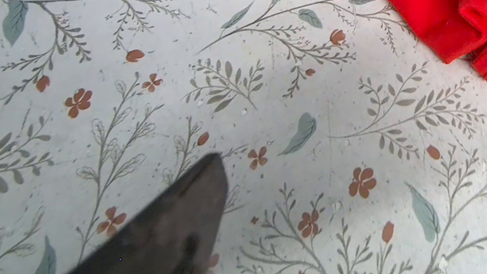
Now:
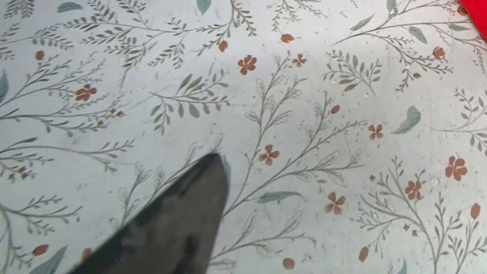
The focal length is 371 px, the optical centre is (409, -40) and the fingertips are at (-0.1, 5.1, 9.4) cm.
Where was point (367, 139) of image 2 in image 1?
[247, 170]
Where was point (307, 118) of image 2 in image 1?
[164, 159]
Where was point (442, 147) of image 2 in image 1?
[344, 159]
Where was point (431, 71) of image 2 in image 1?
[328, 63]
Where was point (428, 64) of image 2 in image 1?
[325, 54]
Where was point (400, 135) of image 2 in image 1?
[290, 155]
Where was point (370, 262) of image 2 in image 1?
out of view
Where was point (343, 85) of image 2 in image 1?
[213, 103]
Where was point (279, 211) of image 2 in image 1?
out of view
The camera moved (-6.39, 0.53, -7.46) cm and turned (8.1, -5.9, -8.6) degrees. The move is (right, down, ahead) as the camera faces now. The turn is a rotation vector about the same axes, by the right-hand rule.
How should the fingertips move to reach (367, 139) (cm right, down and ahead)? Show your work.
Match in image 1: (247, 170)
Lens distortion: small
Corrected for the turn = (247, 170) rotated by (-8.1, 5.9, 8.6) degrees = (244, 208)
Shift in x = 244 - 367 = -123 px
Pixels from centre = 244 - 409 = -165 px
Depth = (focal length · move right - pixels from centre · move ahead) / shift = (371 · (-6.39) - (-165) · (-7.46)) / (-123) = (-2370.69 - 1230.9) / (-123) = -3601.59 / (-123) = 29.3 cm
Right of the camera ≈ -3.3 cm
Down from the camera ≈ 13.2 cm
Offset = (right, down, depth) - fingertips = (-3.3, 13.2, 29.3) - (-0.1, 5.1, 9.4) = (-3.2, 8.1, 19.9) cm
Between the fingers? no
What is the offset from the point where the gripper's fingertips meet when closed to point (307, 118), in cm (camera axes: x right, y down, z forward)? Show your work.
Match in image 1: (164, 159)
Lens distortion: small
Corrected for the turn = (164, 159) rotated by (-8.1, 5.9, 8.6) degrees = (168, 178)
Shift in x = 168 - 307 = -139 px
Pixels from centre = 168 - 409 = -241 px
Depth = (focal length · move right - pixels from centre · move ahead) / shift = (371 · (-6.39) - (-241) · (-7.46)) / (-139) = (-2370.69 - 1797.86) / (-139) = -4168.55 / (-139) = 30.0 cm
Right of the camera ≈ -8.2 cm
Down from the camera ≈ 11.9 cm
Offset = (right, down, depth) - fingertips = (-8.2, 11.9, 30.0) - (-0.1, 5.1, 9.4) = (-8.1, 6.8, 20.6) cm
Between the fingers? no
